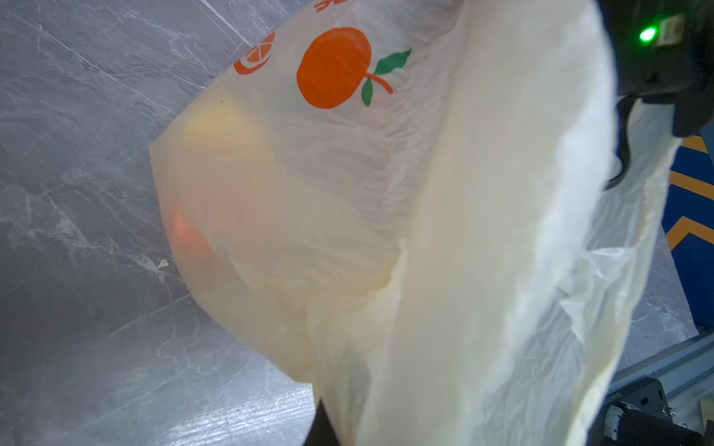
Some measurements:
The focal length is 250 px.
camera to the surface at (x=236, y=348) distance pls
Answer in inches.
I'd estimate 8.1 inches.
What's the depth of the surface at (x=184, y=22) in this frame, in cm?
About 24.4 centimetres.
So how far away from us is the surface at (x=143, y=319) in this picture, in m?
Depth: 0.192 metres.
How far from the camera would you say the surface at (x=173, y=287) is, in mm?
Its depth is about 201 millimetres.
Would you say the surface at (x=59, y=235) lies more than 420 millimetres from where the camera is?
Nope
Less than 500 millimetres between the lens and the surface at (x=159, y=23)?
Yep
